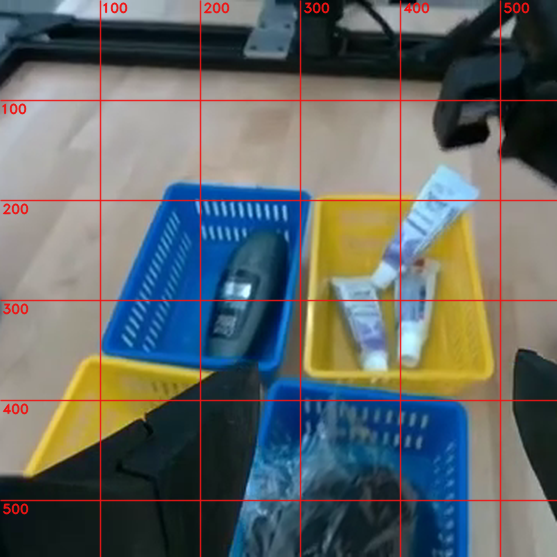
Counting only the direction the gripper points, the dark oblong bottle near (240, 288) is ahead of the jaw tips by 23.5 cm.
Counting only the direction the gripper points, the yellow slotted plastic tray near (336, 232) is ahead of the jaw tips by 29.3 cm.
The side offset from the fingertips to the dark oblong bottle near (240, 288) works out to 7.9 cm left.
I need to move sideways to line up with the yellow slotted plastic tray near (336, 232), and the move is 1.1 cm left.
